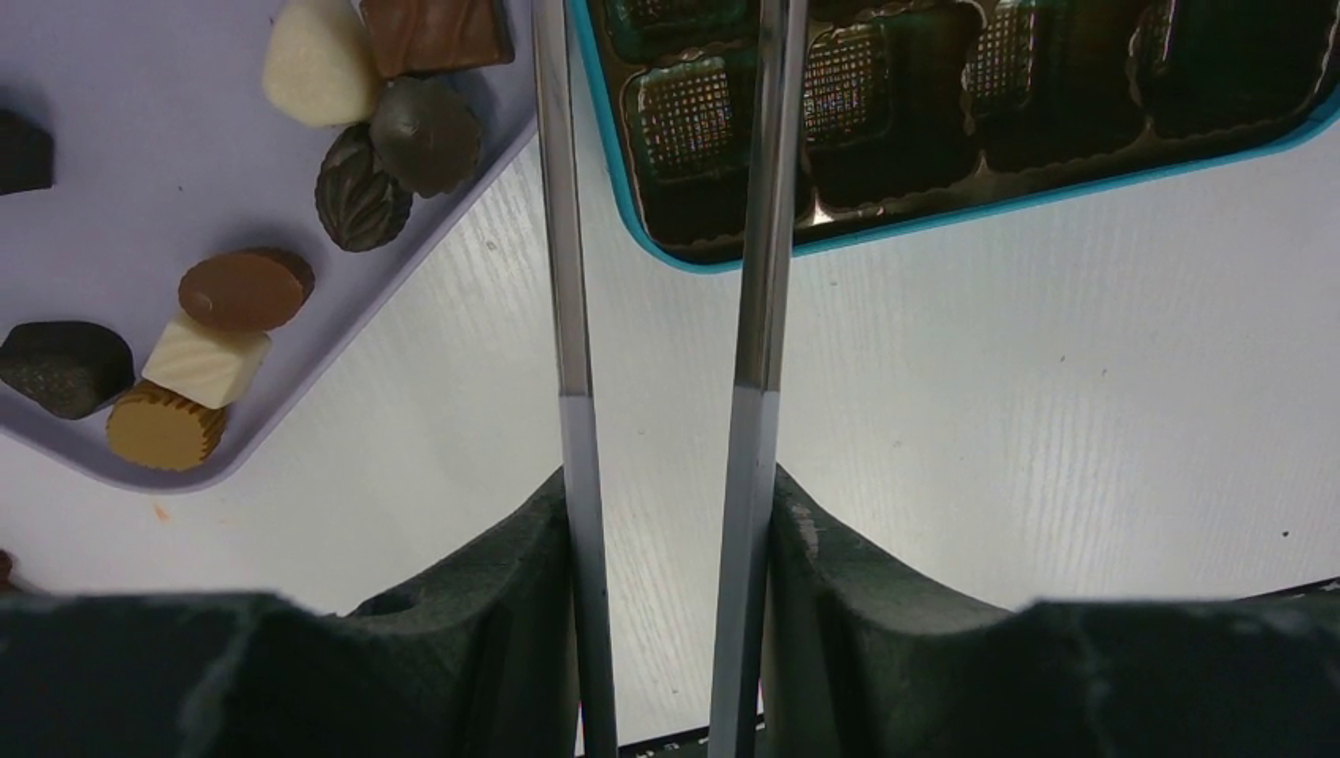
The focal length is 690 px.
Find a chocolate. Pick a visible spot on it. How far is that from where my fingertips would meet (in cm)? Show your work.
Where the fingertips would meet: at (671, 467), depth: about 14.9 cm
Chocolate: at (425, 127), depth: about 17.7 cm
Forward = object depth - fingertip depth = 17.7 - 14.9 = 2.8 cm
Right of the fingertips: about -6.5 cm
Down from the fingertips: about -8.5 cm
Straight-line distance = sqrt(forward^2 + right^2 + down^2) = sqrt(2.8^2 + (-6.5)^2 + (-8.5)^2) = 11.1 cm
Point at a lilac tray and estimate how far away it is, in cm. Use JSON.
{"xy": [188, 165], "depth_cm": 19.4}
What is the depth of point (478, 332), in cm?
23.1
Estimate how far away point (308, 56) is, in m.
0.169
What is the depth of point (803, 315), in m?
0.241
